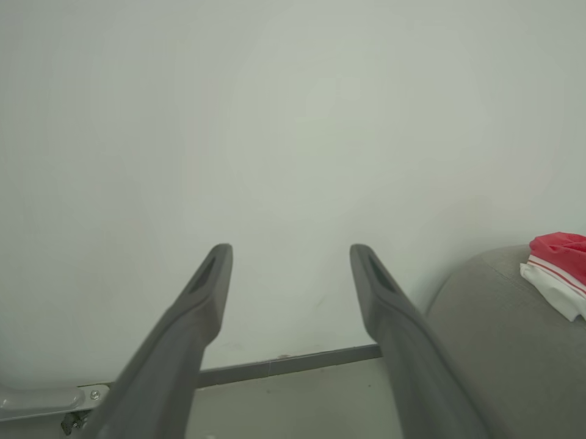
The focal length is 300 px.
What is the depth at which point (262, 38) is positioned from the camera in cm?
38.8

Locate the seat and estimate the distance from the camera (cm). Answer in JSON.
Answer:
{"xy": [516, 353], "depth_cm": 45.7}

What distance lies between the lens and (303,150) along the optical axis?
46.8cm

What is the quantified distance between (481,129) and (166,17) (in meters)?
0.53

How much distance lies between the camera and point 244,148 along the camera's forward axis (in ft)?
1.46

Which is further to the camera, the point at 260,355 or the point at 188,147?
the point at 260,355

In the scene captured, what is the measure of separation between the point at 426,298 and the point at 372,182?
0.34 m

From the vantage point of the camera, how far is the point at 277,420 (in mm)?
583

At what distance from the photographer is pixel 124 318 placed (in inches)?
20.42

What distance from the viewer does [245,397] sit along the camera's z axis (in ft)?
2.04

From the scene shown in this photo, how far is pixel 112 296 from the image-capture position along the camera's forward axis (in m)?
0.49

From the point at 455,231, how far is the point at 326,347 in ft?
1.23

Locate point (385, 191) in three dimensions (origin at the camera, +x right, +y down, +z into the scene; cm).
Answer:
(16.6, -5.0, 53.6)

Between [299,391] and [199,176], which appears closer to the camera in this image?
[199,176]

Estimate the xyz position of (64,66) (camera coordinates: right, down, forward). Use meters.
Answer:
(-0.276, -0.185, 0.351)

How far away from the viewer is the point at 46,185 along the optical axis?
0.40m

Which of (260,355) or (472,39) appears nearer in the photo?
(472,39)

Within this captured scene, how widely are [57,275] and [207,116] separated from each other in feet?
1.10
